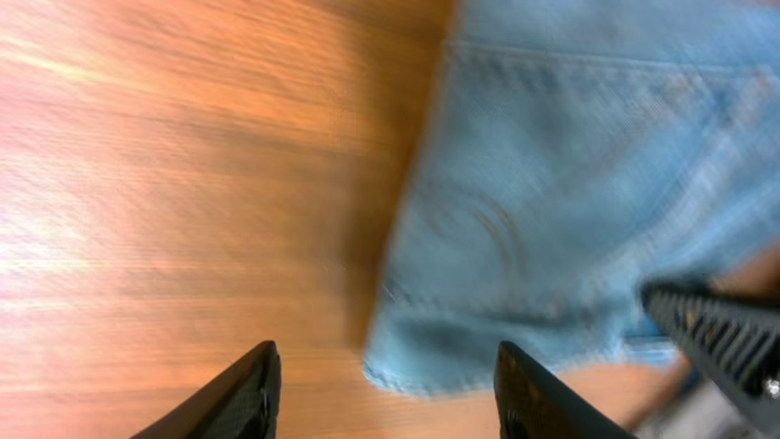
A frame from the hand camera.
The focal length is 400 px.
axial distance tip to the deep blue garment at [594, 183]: 13.8 cm
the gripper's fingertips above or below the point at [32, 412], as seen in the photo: Above
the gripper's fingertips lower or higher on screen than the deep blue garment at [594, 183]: Lower
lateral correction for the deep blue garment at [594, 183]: Right
